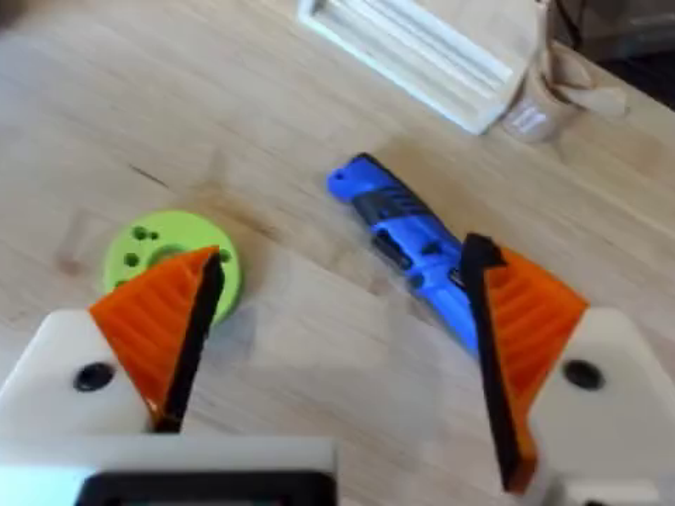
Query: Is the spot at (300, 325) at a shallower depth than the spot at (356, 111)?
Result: Yes.
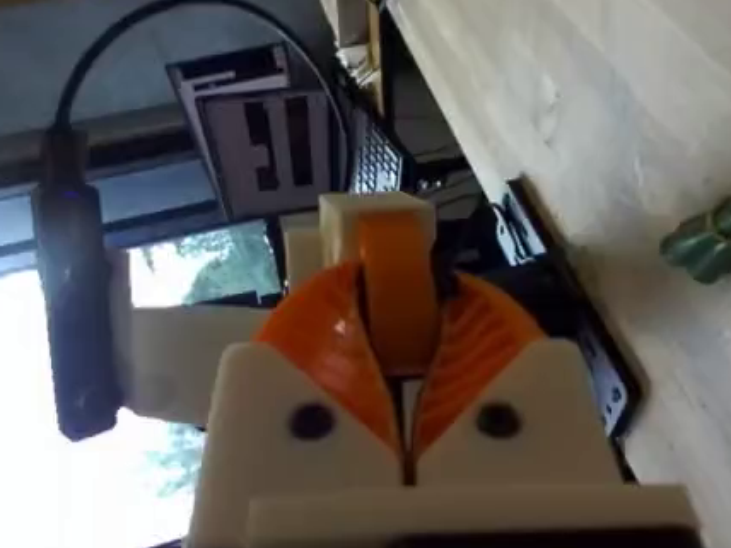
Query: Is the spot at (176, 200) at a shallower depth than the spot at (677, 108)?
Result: No.
